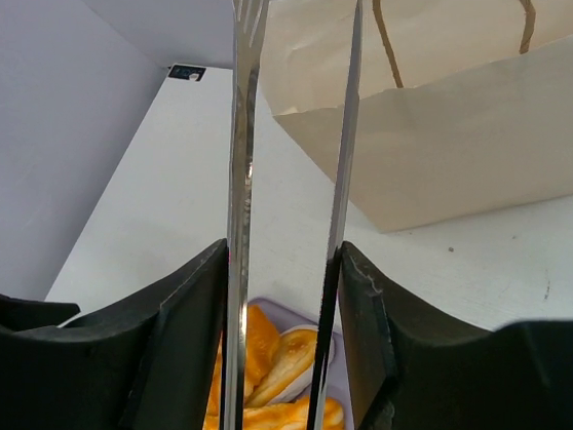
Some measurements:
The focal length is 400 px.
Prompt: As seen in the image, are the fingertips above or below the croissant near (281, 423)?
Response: above

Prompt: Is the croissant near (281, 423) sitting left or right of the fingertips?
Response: left

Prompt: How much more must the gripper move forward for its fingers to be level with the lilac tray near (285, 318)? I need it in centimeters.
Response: ~15.1 cm

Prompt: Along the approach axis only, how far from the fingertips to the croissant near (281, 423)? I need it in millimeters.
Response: ~13 mm

